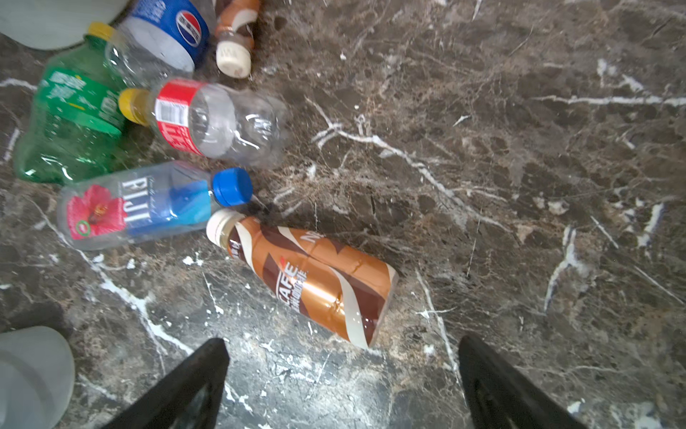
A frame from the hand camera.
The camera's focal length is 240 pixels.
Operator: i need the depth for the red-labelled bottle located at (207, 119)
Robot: 20.0 cm
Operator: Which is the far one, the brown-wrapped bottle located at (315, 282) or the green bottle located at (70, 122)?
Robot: The green bottle
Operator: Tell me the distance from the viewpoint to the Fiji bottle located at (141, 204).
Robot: 19.3 cm
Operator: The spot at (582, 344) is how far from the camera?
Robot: 19.1 cm
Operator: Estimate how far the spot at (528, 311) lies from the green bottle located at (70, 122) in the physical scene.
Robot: 43.7 cm
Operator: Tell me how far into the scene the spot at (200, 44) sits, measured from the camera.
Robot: 25.3 cm
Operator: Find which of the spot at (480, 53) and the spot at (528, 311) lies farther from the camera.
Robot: The spot at (480, 53)
